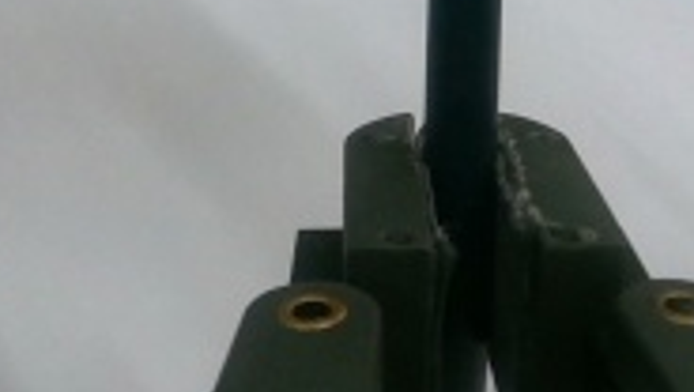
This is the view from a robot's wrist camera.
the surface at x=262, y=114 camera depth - 24.3 cm
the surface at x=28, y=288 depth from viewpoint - 18.4 cm
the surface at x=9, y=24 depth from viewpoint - 24.9 cm
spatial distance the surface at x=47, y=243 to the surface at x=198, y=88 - 7.1 cm
